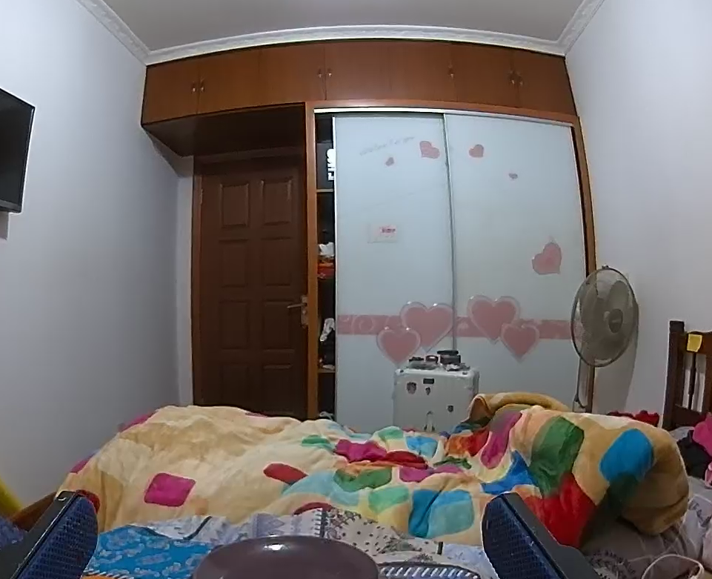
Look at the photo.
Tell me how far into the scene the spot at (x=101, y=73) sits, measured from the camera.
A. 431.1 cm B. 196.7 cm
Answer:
B
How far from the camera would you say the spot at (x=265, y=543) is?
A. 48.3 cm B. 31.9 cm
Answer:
A
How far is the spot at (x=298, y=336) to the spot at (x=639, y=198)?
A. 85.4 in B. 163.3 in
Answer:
A
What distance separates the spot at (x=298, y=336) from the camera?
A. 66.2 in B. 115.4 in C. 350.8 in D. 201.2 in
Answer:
B
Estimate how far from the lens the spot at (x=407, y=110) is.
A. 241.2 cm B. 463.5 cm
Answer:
A
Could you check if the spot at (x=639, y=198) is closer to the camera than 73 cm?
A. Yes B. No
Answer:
B
